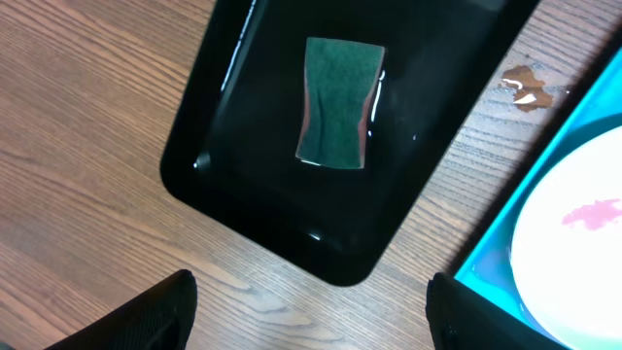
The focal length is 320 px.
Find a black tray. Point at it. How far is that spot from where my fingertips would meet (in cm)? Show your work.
Where the fingertips would meet: at (308, 287), depth ≈ 9.5 cm
Black tray: at (321, 213), depth ≈ 27.7 cm
Forward = object depth - fingertip depth = 27.7 - 9.5 = 18.2 cm
Right of the fingertips ≈ 0.9 cm
Down from the fingertips ≈ -0.1 cm
Distance = √(forward² + right² + down²) = √(18.2² + 0.9² + (-0.1)²) = 18.2 cm
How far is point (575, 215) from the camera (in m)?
0.233
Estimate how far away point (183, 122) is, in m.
0.249
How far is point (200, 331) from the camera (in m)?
0.336
